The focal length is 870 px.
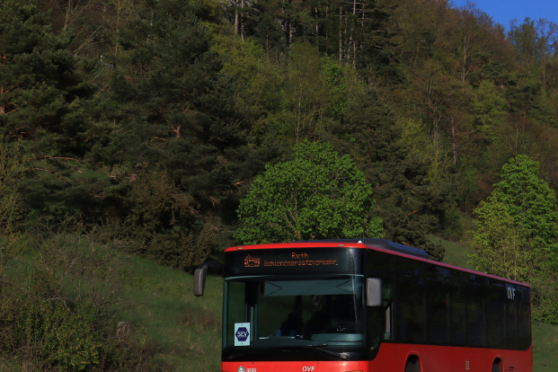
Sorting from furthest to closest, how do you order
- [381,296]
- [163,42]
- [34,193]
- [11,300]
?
[163,42] > [34,193] > [11,300] > [381,296]

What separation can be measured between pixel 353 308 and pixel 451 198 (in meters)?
48.8

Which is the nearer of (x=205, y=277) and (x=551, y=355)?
(x=205, y=277)

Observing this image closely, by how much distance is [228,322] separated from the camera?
16.1m

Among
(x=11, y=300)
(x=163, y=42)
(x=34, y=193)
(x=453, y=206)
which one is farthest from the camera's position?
(x=453, y=206)

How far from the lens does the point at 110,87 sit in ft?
172

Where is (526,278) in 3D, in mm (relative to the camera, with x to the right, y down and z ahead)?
(14508, 5437, 49908)

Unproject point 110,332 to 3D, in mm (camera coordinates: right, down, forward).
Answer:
(-3734, 3255, 20119)

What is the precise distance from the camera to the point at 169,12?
59.8 meters

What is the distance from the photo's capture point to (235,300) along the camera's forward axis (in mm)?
16172

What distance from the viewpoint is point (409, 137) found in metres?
74.1

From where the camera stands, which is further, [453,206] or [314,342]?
[453,206]

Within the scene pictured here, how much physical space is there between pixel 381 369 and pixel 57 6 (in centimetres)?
5636

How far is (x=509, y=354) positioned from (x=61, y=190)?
25962 millimetres

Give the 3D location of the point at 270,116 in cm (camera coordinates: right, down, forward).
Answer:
(-66, -556, 6928)

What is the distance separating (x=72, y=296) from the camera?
64.9 feet

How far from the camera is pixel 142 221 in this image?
4634cm

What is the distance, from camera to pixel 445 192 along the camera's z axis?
62.3m

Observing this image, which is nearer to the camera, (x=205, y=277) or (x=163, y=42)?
(x=205, y=277)

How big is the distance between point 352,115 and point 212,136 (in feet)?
55.9

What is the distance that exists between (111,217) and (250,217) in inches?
287

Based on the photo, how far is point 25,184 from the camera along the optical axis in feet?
135

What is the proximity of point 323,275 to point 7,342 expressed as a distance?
293 inches
